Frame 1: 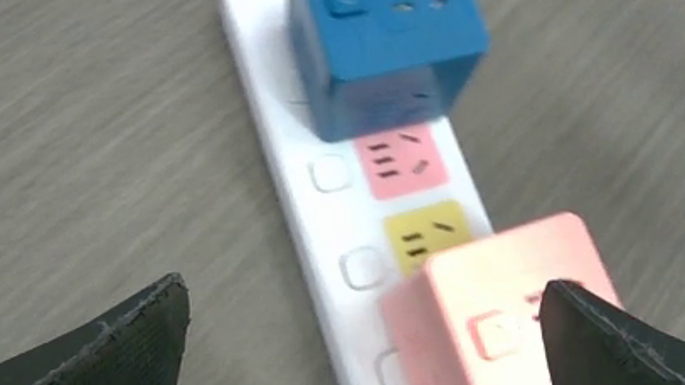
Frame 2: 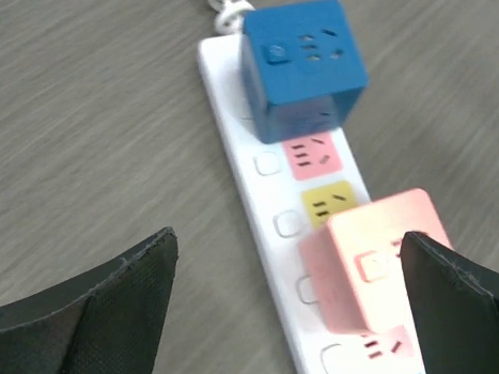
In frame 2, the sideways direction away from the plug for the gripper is left.
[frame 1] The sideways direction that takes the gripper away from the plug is left.
